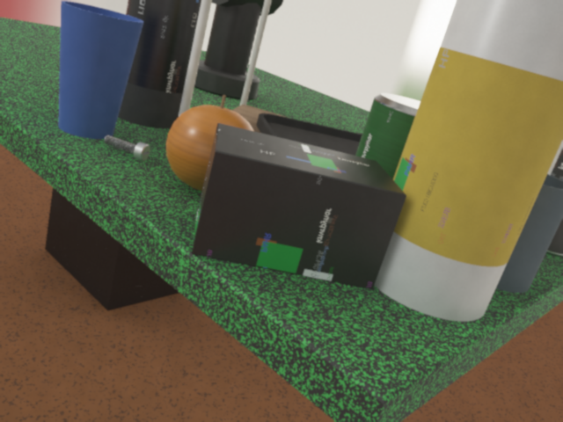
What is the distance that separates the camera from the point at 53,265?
6.754ft

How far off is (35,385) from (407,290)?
1421 millimetres

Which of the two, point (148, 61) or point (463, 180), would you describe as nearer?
point (463, 180)

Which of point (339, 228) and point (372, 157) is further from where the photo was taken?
point (372, 157)

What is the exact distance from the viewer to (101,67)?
47.2 cm

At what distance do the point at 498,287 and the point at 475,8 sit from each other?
211mm

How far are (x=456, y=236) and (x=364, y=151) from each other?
128mm

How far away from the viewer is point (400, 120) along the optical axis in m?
0.41

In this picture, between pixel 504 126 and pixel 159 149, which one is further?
pixel 159 149

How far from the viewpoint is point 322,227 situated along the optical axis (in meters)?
0.34

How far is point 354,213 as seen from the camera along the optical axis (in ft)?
1.11

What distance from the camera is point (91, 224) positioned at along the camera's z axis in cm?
189.8

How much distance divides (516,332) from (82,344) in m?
1.53

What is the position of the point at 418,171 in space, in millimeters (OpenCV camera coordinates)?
(84, -24, 339)

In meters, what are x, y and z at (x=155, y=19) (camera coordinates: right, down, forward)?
(-0.125, -0.190, 0.548)

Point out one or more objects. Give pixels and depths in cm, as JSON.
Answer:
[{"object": "bolt", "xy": [136, 150], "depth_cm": 47.1}]

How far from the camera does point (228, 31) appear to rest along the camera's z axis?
856mm

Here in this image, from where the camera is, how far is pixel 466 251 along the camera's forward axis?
33.3cm
